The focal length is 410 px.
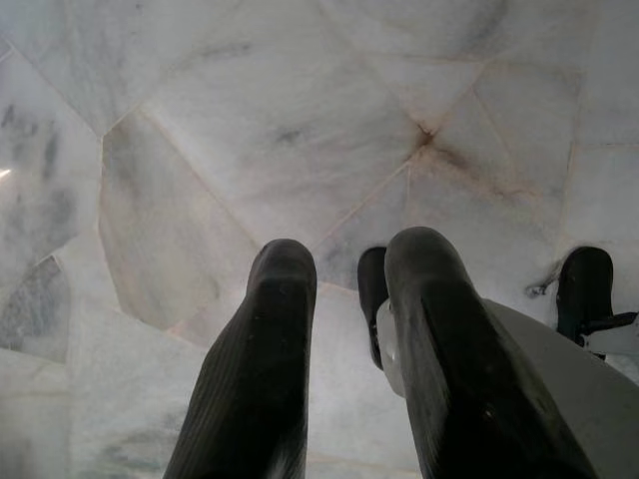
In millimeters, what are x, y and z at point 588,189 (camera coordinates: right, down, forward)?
(410, -78, 623)

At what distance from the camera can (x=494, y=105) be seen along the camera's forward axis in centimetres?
62.5

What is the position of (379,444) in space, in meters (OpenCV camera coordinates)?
(0.098, 0.343, 0.682)

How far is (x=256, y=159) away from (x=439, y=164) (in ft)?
0.959

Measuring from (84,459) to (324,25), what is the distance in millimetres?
859

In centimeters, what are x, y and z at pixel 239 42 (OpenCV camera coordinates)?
(-13.1, -31.4, 64.7)

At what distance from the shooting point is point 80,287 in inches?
27.88

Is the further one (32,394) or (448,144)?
(32,394)

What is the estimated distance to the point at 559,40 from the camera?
61.3 centimetres

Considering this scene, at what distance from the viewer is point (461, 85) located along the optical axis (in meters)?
0.625

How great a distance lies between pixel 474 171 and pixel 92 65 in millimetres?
641

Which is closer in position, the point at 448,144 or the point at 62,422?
the point at 448,144

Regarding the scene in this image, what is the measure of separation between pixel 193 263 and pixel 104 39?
394 mm

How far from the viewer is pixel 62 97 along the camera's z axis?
67.5cm

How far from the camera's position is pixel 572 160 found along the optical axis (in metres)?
0.623

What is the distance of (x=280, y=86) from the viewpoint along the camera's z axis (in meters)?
0.646

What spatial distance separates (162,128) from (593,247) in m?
0.708

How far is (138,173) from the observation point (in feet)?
2.225

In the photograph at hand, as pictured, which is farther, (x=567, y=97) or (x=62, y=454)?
(x=62, y=454)

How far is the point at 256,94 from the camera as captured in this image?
0.651 metres

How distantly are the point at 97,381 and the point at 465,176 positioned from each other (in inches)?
28.35
